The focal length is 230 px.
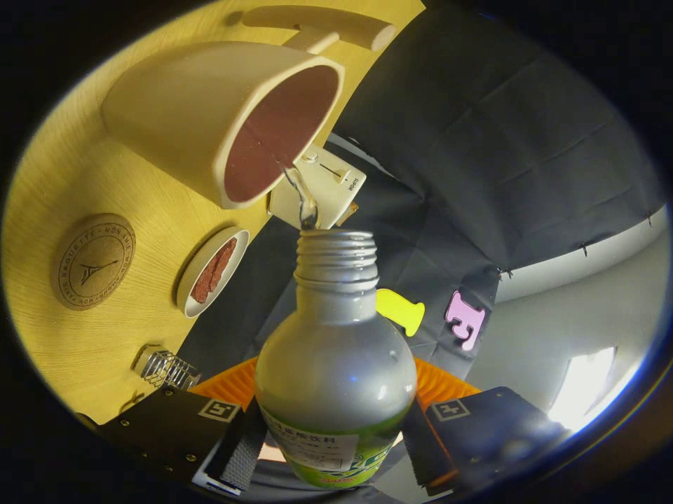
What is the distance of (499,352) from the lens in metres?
1.58

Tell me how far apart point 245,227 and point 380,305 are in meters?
0.58

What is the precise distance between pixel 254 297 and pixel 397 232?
0.64 m

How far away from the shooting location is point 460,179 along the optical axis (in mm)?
903

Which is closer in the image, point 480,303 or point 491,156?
point 491,156

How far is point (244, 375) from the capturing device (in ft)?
0.29

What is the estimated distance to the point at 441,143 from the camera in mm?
781

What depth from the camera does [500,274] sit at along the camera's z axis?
130.7cm

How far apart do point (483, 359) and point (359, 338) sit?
250.0cm

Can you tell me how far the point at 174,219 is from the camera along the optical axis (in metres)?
0.20

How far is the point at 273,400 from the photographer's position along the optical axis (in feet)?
0.21

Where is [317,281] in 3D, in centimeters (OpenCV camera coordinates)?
(-0.6, 1.1, 7.5)

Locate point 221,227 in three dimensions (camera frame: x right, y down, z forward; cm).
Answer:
(-18.8, -4.7, 34.2)

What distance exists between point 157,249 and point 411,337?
91.7cm

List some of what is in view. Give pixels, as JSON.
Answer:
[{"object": "pale yellow wooden table", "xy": [66, 181]}, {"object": "wire coil", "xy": [165, 368]}, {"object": "printed emblem", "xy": [93, 262]}, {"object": "green label", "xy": [317, 446]}]

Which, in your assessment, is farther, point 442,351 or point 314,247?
point 442,351

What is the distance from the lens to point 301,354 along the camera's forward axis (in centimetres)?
6.9

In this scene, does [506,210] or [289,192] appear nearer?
[289,192]
